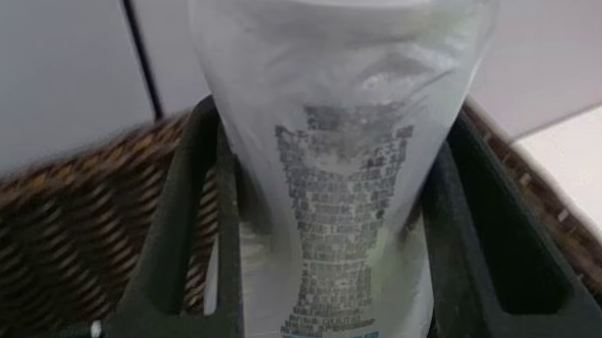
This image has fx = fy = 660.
### Tell me how far into the scene the surface at (172, 59) sits, measured from the camera. I need it in meters.
0.240 m

### I need to know: is the surface at (149, 66) nearer the camera than the surface at (567, 4) is? (Y/N)
Y

### From where this photo was taken, how far away is the surface at (511, 75), in meters?
0.341 m

### Please verify whether the lens is less than 0.3 m from the surface at (180, 38). (Y/N)
Y

### Under 0.1 m from the camera, the surface at (561, 219)? (Y/N)
N

### What's the depth of the surface at (6, 168) in this frame, in meters?
0.240 m

